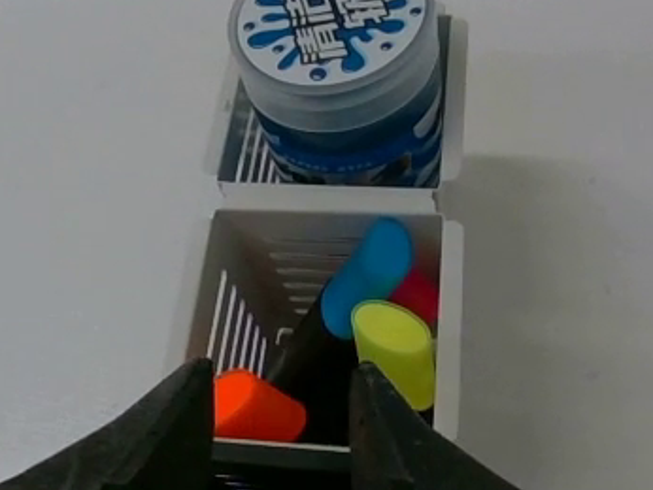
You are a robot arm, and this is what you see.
> Tell me the distance between the surface at column 261, row 74 and the surface at column 465, row 38.
Around 80 millimeters
> Where along the depth axis is the surface at column 465, row 38, counting from the camera?
Around 260 millimeters
> What's the range from the camera to the surface at column 291, row 217?
Around 240 millimeters
> Distance from the surface at column 329, row 159 to the surface at column 552, row 8?
Around 225 millimeters
> Estimate the distance between the camera and the surface at column 33, row 140.
Around 411 millimeters
> How far off is the surface at column 33, row 140 from the surface at column 55, row 119?
Around 17 millimeters
